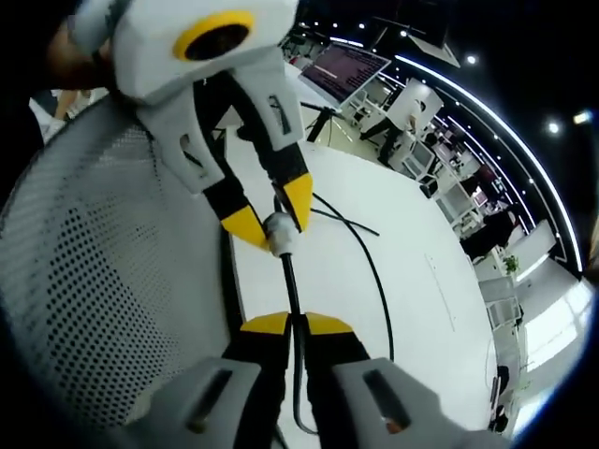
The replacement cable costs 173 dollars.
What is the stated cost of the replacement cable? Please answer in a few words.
173 dollars
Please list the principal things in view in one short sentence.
The view includes two grippers with yellow tips, black cables, a white table, a perforated grey container, a monitor, and an office area with people in the background.
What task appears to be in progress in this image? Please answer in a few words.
Two grippers handling a black cable
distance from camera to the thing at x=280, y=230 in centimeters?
13.6cm.
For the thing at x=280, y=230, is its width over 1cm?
Yes.
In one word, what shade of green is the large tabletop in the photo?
White
